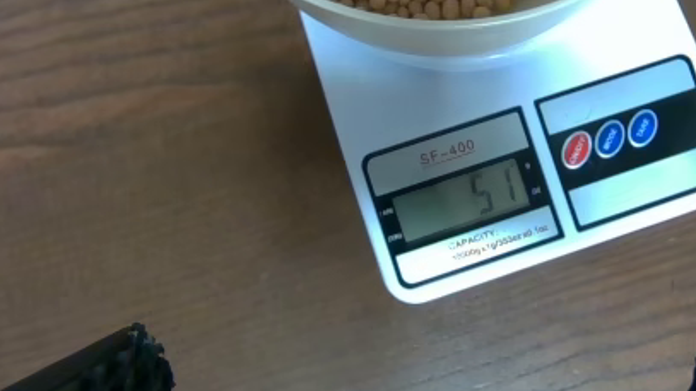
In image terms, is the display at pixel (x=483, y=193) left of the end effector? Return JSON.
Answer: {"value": false}
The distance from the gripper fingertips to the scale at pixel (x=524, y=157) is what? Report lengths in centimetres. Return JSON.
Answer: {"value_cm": 13.8}
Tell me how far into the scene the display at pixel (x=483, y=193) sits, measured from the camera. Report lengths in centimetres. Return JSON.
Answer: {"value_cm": 22.0}
